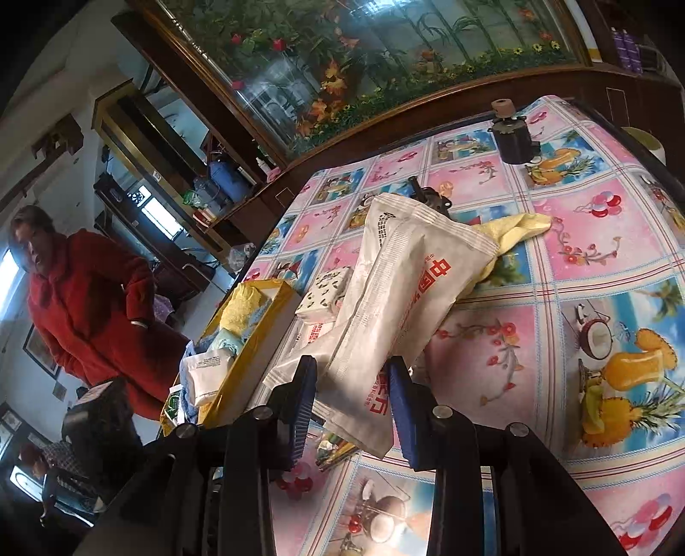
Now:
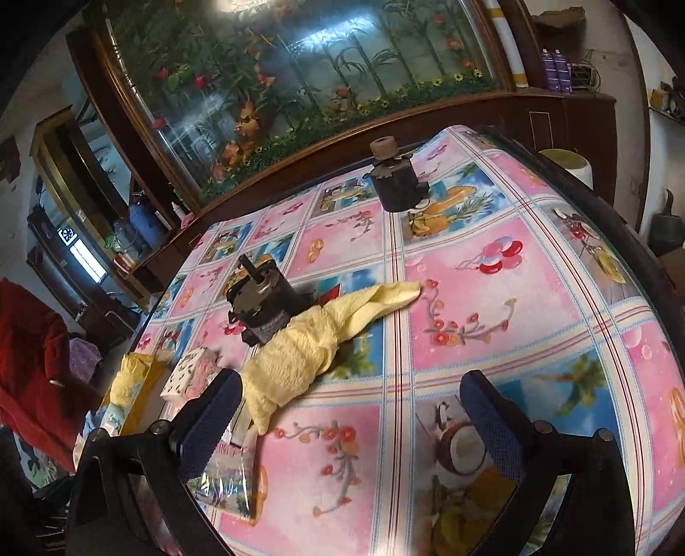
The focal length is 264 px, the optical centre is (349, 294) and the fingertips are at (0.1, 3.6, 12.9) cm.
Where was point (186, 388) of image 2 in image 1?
[336, 300]
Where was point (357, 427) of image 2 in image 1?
[516, 323]
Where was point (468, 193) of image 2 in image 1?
[573, 155]
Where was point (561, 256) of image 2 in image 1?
[649, 211]
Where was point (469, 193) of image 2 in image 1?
[575, 155]
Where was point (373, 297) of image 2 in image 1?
[519, 223]
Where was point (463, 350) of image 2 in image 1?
[588, 269]
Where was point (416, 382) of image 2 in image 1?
[558, 289]
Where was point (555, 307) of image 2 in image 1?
[647, 245]
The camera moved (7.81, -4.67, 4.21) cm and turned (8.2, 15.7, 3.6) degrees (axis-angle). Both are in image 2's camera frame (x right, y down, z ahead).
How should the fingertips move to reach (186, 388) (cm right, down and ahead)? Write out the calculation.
In image 1: (336, 300)
Lens distortion: too large to triangulate
Depth ≈ 21.7 cm
Right of the camera ≈ -16.4 cm
Down from the camera ≈ 9.4 cm
Offset = (right, down, depth) − fingertips = (-16.4, 9.4, 21.7) − (0.1, 3.6, 12.9) = (-16.5, 5.8, 8.8) cm
If I closed now, would that point be between the fingertips? no
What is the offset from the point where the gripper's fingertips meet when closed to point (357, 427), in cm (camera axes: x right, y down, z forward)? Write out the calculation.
In image 1: (516, 323)
Lens distortion: too large to triangulate
Depth ≈ 16.5 cm
Right of the camera ≈ 0.5 cm
Down from the camera ≈ 9.1 cm
Offset = (right, down, depth) − fingertips = (0.5, 9.1, 16.5) − (0.1, 3.6, 12.9) = (0.4, 5.5, 3.6) cm
If I closed now, would that point be between the fingertips? no
